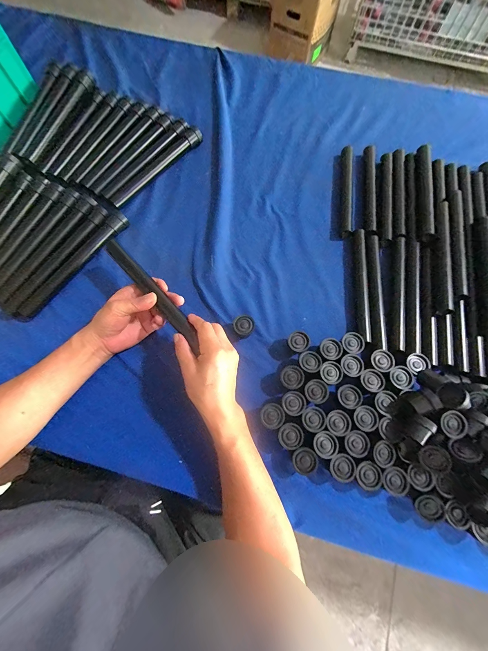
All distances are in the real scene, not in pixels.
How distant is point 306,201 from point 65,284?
1.602ft

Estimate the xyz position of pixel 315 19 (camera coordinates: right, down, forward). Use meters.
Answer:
(0.368, -1.569, 1.321)

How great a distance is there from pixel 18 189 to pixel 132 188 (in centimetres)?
20.6

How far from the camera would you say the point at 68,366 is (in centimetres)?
37.3

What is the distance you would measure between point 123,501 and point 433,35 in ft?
7.817

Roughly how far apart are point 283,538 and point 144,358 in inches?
12.74

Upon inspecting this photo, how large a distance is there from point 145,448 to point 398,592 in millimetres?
1118

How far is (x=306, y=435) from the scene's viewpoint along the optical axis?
0.372m

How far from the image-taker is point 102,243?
18.63 inches

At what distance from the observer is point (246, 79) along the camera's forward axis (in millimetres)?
635

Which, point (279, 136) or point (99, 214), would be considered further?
point (279, 136)

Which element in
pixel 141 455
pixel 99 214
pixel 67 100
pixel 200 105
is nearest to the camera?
pixel 141 455

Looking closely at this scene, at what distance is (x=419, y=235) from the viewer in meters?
0.471

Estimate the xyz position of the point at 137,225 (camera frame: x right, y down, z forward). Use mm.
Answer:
(-209, -198, 507)

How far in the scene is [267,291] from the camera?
1.552 feet

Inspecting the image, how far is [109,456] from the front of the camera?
0.416m

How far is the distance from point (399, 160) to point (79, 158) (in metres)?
0.662

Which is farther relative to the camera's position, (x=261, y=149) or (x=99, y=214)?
(x=261, y=149)

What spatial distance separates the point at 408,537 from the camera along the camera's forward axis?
0.358 meters

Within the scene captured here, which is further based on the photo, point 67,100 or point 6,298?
point 67,100

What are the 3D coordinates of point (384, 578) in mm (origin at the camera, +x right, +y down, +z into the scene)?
(481, 865, 878)

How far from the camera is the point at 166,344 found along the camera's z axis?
44.9cm

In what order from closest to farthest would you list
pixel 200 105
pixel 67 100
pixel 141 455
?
pixel 141 455, pixel 67 100, pixel 200 105
